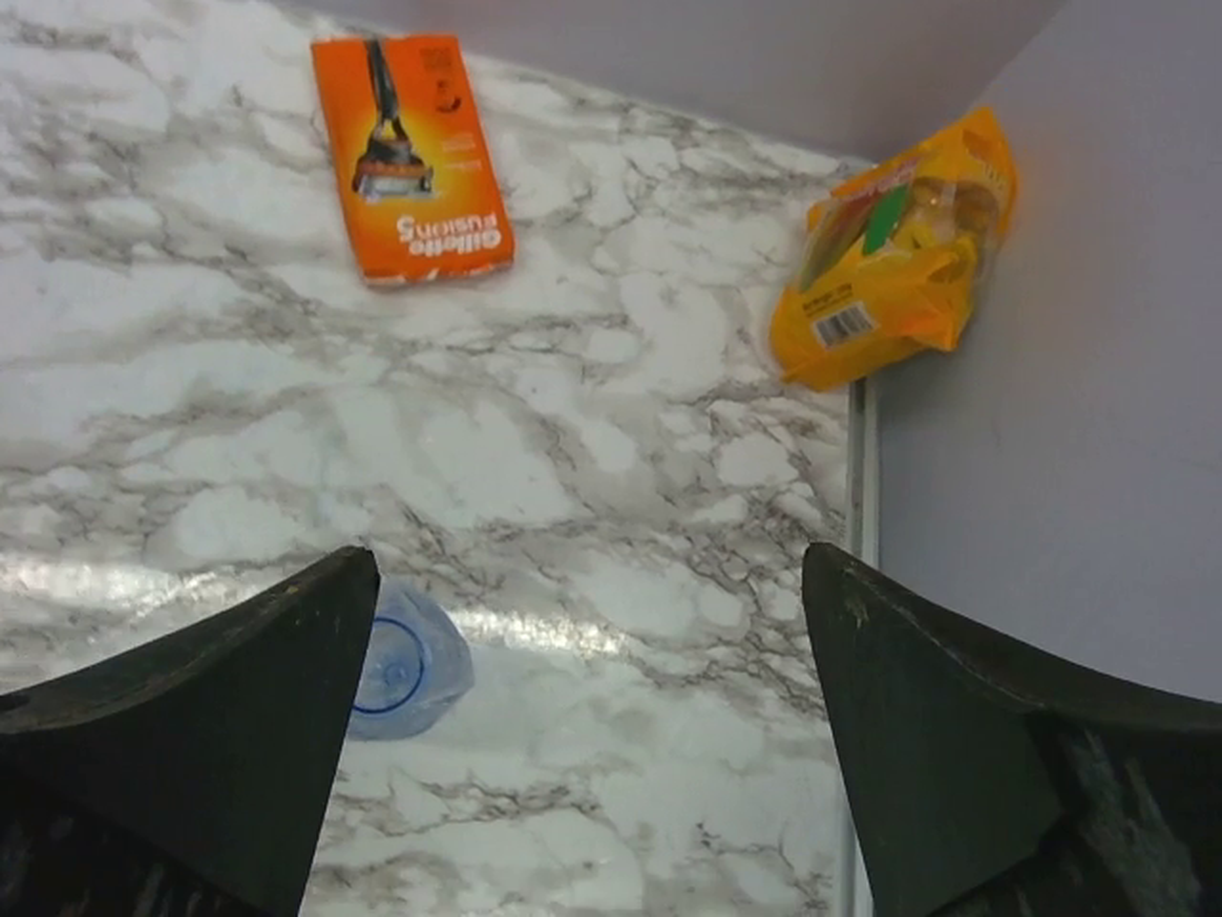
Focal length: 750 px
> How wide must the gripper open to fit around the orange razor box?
It measures about 10.0 cm.
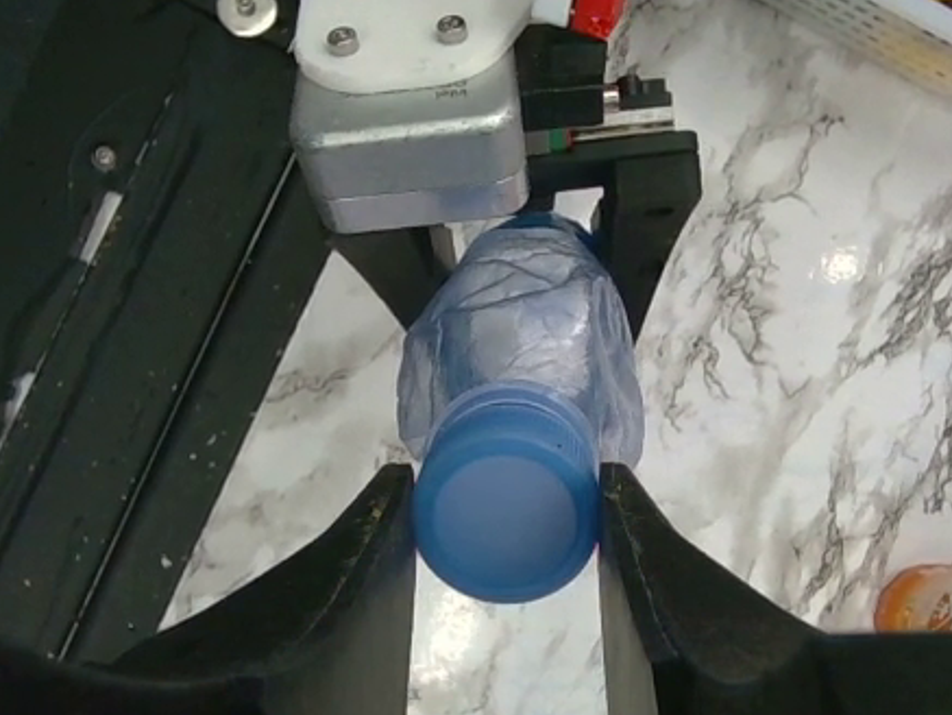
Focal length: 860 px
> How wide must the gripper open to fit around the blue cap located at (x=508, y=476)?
It measures about 2.9 cm.
